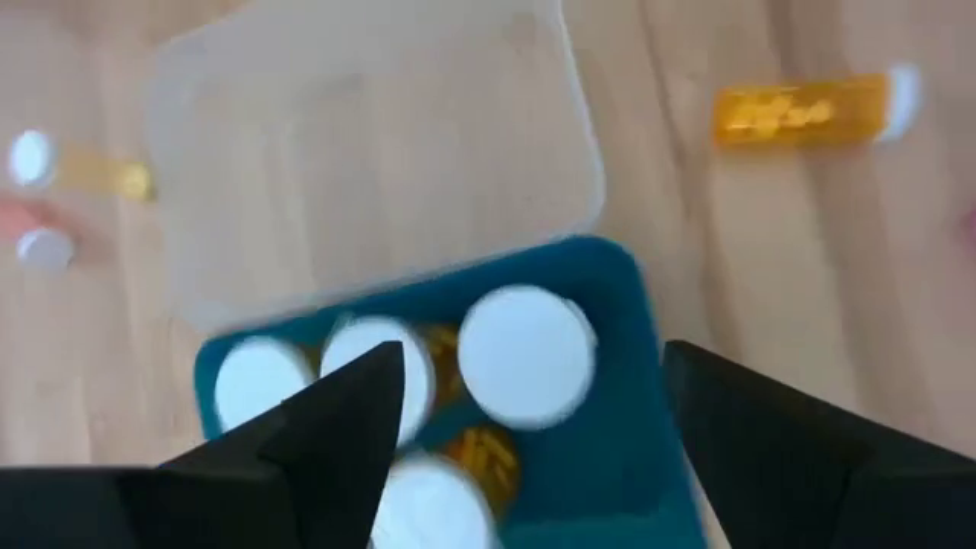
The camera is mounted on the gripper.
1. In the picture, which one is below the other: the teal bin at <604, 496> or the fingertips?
the teal bin at <604, 496>
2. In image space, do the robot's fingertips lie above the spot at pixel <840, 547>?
yes
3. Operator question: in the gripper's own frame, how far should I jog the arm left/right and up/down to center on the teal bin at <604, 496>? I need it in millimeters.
40 mm right, 110 mm down
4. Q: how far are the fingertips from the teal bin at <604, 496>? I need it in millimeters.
approximately 139 mm
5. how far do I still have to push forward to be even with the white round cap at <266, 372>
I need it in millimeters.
approximately 70 mm
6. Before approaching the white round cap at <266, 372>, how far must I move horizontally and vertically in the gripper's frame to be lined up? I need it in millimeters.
98 mm left, 44 mm down
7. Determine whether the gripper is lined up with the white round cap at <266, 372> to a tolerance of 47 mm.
no
